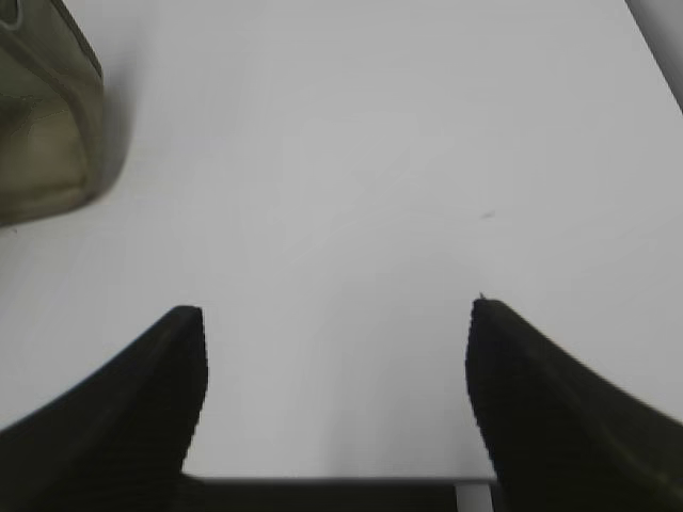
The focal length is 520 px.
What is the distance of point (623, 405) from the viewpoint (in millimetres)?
77

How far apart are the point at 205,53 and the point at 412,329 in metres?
0.304

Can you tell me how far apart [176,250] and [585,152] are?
0.946 ft

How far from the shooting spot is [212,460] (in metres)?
0.275

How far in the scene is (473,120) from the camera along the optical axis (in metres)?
0.392

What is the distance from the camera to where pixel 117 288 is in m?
0.334

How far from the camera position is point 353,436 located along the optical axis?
0.277m

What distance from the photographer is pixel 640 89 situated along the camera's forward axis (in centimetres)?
39.9

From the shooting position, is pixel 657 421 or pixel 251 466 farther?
pixel 251 466

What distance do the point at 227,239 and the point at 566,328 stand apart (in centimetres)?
21.5

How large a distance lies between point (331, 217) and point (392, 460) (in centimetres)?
15.6

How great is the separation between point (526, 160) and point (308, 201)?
155 millimetres

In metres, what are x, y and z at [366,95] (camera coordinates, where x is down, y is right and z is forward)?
(-0.112, 0.018, 0.415)

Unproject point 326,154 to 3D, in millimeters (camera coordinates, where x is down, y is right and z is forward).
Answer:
(-61, -13, 384)

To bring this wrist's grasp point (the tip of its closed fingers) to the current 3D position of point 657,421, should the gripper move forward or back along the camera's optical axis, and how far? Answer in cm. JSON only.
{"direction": "back", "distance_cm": 4.8}

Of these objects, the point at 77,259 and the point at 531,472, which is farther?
the point at 77,259

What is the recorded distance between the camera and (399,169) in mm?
371

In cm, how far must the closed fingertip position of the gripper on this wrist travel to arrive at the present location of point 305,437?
17.8

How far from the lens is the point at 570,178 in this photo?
1.171 ft

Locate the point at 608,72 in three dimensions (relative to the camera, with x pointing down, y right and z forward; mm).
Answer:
(-128, 206, 411)

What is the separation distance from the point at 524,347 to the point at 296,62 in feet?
1.280

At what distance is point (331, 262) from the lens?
333 mm

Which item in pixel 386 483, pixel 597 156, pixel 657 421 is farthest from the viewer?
pixel 597 156

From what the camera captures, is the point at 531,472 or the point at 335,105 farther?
the point at 335,105

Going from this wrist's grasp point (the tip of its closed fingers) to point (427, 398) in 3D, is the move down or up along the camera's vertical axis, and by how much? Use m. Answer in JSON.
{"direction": "down", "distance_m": 0.062}

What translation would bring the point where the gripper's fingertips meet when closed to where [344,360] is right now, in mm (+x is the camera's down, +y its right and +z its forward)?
(45, 1, 178)

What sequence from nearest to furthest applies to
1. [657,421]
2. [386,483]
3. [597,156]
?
1. [657,421]
2. [386,483]
3. [597,156]
